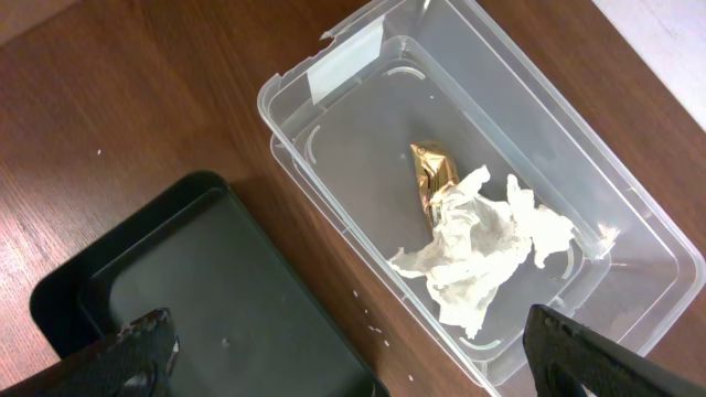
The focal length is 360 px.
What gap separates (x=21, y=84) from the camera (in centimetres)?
35.0

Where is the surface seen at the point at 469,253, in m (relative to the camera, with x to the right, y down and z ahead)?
(0.093, 0.043, 0.291)

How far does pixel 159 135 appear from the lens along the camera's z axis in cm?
35.2

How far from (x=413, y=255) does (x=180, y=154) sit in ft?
0.80

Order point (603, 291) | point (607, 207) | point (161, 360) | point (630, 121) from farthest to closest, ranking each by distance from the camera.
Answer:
point (630, 121)
point (603, 291)
point (607, 207)
point (161, 360)

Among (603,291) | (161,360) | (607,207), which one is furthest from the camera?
(603,291)

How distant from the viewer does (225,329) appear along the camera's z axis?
0.33 m

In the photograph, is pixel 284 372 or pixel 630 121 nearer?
pixel 284 372

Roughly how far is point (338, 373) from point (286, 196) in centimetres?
17.3

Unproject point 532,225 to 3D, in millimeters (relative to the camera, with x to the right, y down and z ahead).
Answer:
(164, 24, 329)

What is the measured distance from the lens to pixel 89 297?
0.33 meters

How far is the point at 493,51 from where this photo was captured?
29.2 cm

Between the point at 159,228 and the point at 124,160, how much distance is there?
0.256 ft

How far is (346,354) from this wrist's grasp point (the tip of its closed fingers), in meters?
0.26

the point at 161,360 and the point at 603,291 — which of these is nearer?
the point at 161,360

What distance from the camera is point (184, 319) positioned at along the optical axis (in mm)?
329

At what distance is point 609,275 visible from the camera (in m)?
0.35

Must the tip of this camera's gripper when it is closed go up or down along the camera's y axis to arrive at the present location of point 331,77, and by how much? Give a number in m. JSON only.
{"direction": "up", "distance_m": 0.142}

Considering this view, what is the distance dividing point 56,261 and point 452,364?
15.17 inches

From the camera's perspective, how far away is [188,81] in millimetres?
361

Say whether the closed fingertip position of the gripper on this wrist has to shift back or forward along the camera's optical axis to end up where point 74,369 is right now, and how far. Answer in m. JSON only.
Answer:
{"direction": "back", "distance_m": 0.032}

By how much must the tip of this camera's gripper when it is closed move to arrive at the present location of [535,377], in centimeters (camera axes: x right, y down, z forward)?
(4.8, 1.2, -0.4)

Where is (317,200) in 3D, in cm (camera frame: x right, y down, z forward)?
(-3.7, 0.0, 35.3)

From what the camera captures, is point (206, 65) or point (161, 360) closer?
point (161, 360)

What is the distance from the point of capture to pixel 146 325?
3.22 inches

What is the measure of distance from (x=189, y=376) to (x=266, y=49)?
326 millimetres

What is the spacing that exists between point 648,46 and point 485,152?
0.22m
